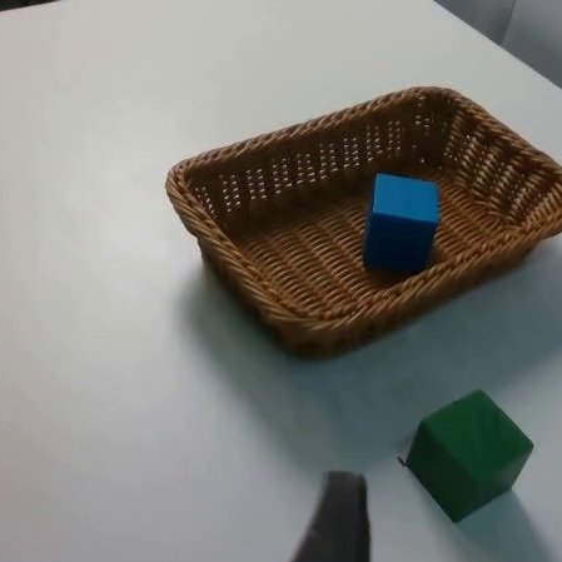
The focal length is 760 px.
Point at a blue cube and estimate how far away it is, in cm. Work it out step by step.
Pixel: (399, 222)
Edge pixels: (393, 273), (410, 177)
Size in the image = √((410 − 393)² + (273 − 177)²) = 97 px
Real size ≈ 7.6 cm
Distance = focal length × real size / size in the image = 760 × 7.6 / 97 = 59.5 cm
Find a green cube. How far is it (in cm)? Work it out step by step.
Pixel: (471, 454)
Edge pixels: (426, 488), (509, 418)
Size in the image = √((509 − 426)² + (488 − 418)²) = 109 px
Real size ≈ 6.8 cm
Distance = focal length × real size / size in the image = 760 × 6.8 / 109 = 47.4 cm
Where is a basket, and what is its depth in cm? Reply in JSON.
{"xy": [239, 268], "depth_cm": 50.1}
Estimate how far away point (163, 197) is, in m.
0.648
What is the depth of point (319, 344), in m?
0.526
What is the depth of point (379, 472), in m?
0.492
